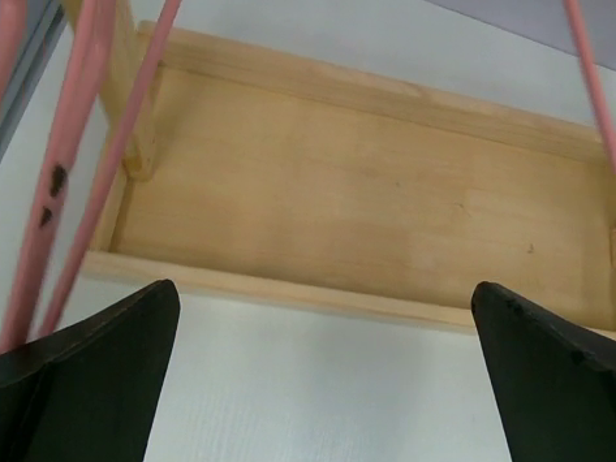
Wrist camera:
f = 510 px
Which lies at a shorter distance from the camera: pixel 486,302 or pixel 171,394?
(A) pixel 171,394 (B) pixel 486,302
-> B
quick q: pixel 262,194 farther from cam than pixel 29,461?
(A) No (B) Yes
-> B
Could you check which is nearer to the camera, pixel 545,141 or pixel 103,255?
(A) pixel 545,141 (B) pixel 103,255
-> B
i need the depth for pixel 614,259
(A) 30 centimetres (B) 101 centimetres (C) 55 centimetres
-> C
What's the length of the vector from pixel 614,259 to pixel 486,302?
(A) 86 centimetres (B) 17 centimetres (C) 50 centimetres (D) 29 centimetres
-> C
